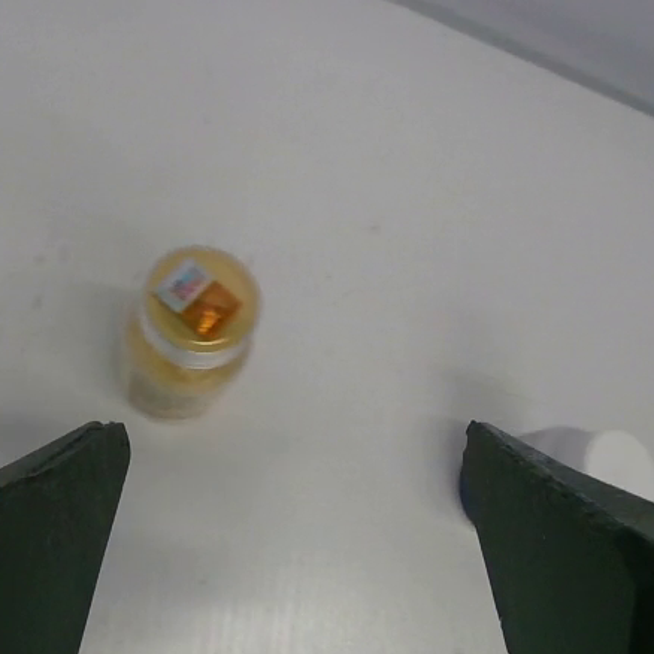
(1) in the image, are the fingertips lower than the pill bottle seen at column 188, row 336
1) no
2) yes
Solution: 2) yes
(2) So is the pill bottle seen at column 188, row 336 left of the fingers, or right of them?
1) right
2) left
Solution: 2) left
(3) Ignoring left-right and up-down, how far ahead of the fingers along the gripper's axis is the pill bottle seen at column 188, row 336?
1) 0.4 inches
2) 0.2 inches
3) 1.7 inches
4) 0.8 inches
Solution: 3) 1.7 inches
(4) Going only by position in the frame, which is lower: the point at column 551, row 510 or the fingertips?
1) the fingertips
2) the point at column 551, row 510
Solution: 2) the point at column 551, row 510
